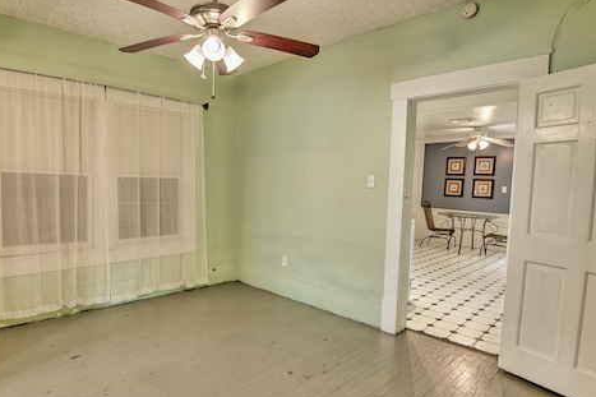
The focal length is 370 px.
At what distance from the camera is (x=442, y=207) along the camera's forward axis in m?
8.97

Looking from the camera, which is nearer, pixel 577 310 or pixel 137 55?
pixel 577 310

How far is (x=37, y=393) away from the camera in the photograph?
2.01 metres

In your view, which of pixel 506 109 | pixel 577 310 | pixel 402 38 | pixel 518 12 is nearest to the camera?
pixel 577 310

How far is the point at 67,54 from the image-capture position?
3226 millimetres

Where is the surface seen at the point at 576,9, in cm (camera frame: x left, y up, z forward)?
(-167, 113, 245)

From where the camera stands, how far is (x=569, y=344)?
226 cm

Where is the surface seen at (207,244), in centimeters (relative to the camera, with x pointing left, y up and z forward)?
(110, -56, 433)

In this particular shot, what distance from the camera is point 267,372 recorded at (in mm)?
2408

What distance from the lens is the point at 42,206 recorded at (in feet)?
9.90

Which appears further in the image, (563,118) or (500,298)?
(500,298)

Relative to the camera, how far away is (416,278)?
5.18 metres

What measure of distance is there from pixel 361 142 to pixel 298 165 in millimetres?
804

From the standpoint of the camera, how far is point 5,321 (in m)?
2.86

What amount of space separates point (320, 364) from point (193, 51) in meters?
2.27

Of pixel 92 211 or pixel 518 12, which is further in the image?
pixel 92 211

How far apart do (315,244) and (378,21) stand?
2.09 meters

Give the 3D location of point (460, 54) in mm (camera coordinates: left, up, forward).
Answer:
(-1182, 1052, 2896)

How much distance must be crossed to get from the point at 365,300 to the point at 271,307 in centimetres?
98

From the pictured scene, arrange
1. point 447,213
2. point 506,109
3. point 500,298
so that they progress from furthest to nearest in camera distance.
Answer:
point 447,213, point 506,109, point 500,298

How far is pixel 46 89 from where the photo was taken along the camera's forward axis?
3.04 metres

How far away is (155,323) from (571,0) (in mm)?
3814

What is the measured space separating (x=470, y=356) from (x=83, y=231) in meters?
3.44
